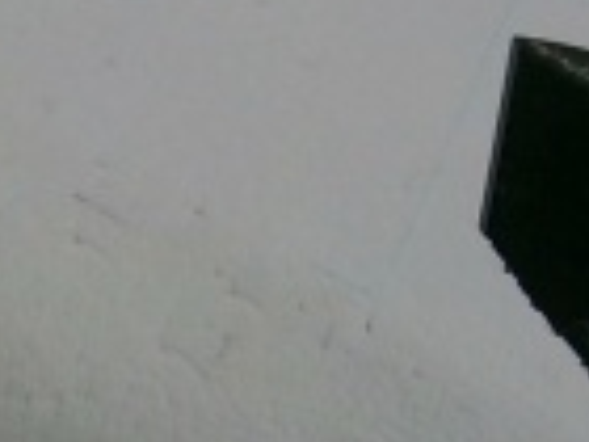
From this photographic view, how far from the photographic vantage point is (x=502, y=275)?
20.3 cm

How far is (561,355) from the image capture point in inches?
7.65

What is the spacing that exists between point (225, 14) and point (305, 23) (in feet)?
0.068

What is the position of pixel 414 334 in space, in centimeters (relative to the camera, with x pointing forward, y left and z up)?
(18.9, -2.2, -2.2)

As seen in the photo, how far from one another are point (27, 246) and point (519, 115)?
0.103m

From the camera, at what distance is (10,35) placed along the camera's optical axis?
21.4cm

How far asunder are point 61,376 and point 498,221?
84 millimetres

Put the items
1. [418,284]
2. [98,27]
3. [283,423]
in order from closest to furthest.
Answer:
[283,423], [418,284], [98,27]

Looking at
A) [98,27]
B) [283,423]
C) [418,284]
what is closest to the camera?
[283,423]

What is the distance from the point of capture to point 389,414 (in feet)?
0.580

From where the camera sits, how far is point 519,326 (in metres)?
0.196

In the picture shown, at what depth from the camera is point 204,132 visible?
0.209m

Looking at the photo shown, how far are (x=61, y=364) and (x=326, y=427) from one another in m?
0.049

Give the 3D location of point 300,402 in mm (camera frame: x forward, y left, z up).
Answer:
(174, 0, -33)

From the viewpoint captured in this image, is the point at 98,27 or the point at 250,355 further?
the point at 98,27

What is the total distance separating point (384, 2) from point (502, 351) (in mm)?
104

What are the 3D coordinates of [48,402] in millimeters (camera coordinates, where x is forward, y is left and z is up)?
(161, 44, -33)

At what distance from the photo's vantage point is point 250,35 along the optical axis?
232 millimetres

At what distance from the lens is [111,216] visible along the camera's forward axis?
0.188 meters

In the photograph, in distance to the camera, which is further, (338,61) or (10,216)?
(338,61)

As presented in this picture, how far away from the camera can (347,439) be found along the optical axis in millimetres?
172

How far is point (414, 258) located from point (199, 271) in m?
0.045
